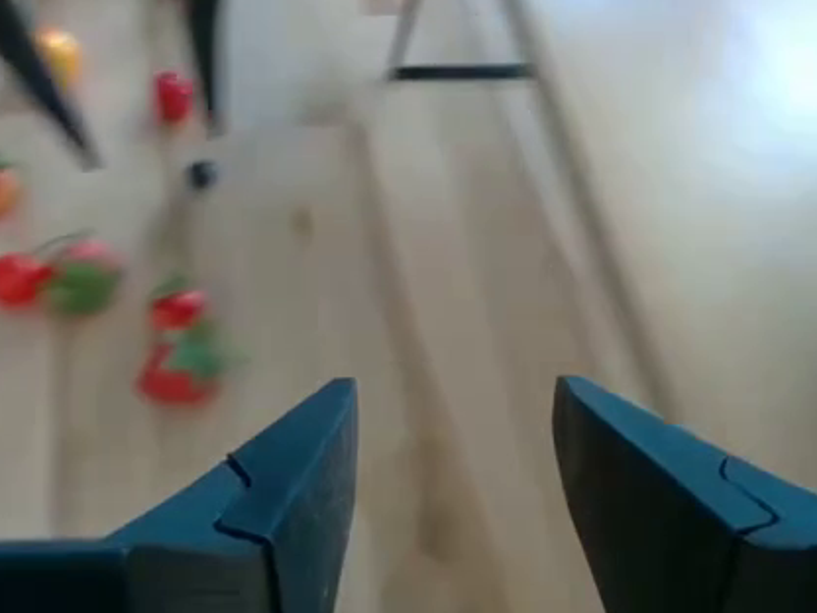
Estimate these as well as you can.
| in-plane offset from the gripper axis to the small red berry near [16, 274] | left 0.190 m; down 0.034 m |
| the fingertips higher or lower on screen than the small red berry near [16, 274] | lower |
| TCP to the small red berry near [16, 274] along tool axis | 0.184 m |
